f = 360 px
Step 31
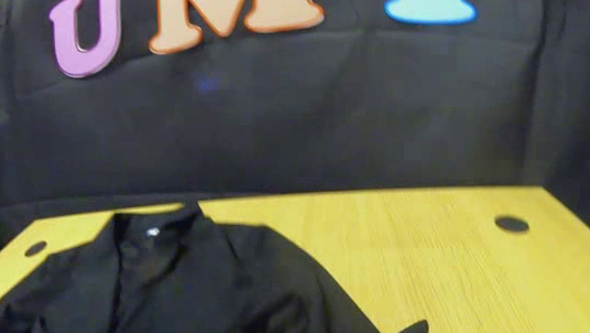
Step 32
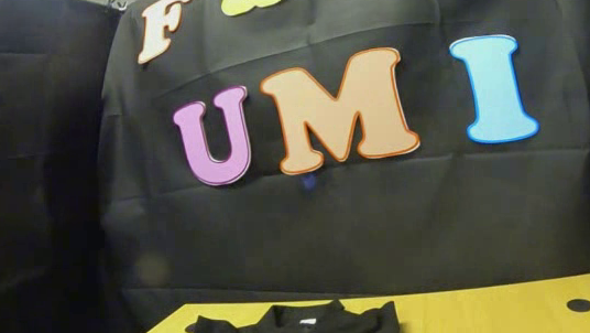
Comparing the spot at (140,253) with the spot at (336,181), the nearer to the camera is the spot at (336,181).
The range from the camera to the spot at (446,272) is 76 centimeters.
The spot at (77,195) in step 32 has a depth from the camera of 111 centimeters.
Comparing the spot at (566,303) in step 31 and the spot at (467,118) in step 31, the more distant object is the spot at (467,118) in step 31.
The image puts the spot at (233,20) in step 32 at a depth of 104 centimeters.
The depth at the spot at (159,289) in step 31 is 36 centimeters.
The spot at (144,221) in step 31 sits 55 centimeters from the camera.
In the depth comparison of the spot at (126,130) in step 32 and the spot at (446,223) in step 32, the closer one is the spot at (446,223) in step 32.
